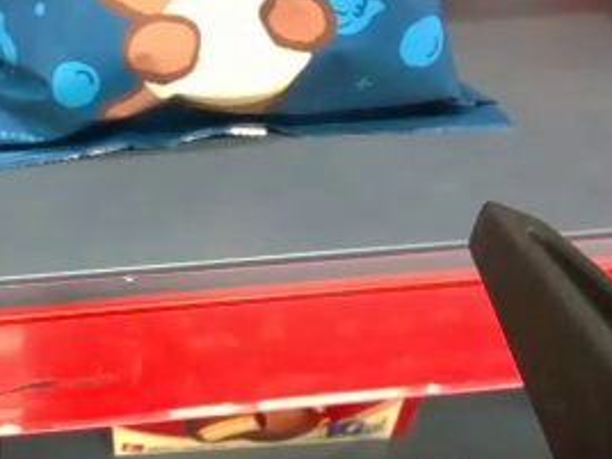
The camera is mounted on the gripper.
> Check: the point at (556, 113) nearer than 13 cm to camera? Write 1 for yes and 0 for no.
0
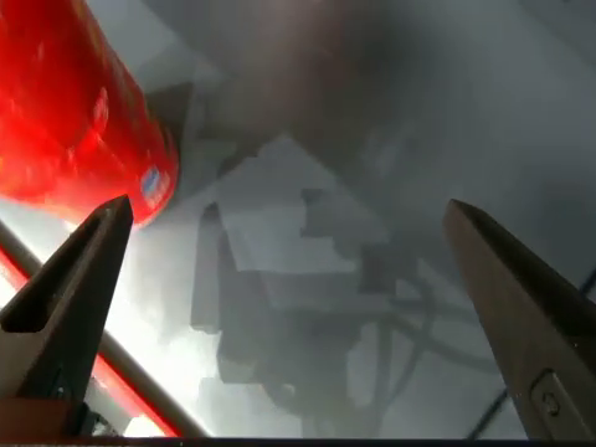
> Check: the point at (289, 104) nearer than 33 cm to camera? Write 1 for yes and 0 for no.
1
